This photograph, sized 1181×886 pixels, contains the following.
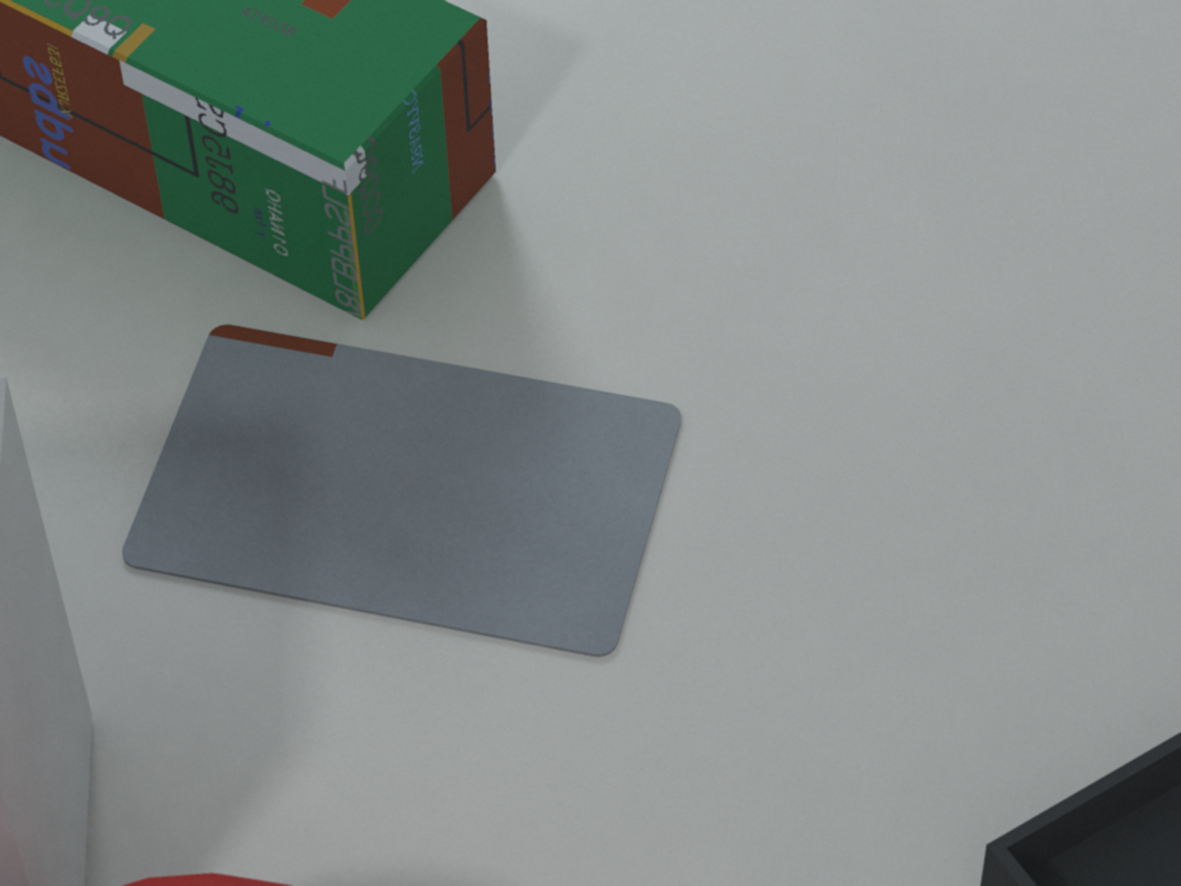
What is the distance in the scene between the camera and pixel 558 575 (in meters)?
0.556

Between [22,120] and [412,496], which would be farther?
[22,120]

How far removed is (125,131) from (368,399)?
0.066 metres

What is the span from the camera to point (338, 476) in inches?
22.43

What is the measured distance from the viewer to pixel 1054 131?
616 millimetres

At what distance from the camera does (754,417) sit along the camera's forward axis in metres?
0.577

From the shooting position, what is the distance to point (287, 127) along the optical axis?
56.5 centimetres

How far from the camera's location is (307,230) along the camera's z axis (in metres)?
0.580

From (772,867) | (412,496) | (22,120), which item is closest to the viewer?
(772,867)

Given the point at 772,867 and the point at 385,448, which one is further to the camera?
the point at 385,448

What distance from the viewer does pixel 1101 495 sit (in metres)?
0.565

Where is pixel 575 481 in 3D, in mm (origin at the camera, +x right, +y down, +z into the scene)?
(-3, 7, 568)

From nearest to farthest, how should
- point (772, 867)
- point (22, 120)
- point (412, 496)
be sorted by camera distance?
point (772, 867) → point (412, 496) → point (22, 120)

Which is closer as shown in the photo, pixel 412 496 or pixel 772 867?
pixel 772 867

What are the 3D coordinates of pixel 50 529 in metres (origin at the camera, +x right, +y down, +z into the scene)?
(-0.092, 0.015, 0.565)

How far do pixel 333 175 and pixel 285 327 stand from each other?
3.9 cm

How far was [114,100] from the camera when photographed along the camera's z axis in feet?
1.925

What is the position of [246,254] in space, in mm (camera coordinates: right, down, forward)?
(-62, -34, 598)

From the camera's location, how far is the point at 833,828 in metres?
0.526

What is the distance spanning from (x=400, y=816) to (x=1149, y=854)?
11.8cm

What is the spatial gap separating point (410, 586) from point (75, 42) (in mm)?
114

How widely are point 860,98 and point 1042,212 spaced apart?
43mm

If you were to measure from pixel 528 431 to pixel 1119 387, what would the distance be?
0.104 meters
